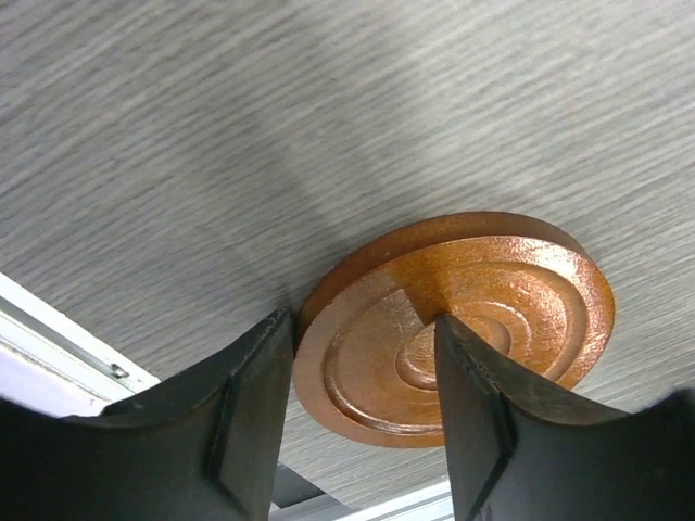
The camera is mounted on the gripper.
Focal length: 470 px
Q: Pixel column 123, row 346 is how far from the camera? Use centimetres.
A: 15.2
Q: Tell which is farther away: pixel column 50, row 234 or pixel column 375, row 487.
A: pixel column 375, row 487
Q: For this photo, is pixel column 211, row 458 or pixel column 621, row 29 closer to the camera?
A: pixel column 211, row 458
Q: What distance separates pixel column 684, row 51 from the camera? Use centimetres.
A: 10.7
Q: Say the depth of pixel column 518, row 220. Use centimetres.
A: 13.3
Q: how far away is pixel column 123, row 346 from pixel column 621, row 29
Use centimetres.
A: 16.3
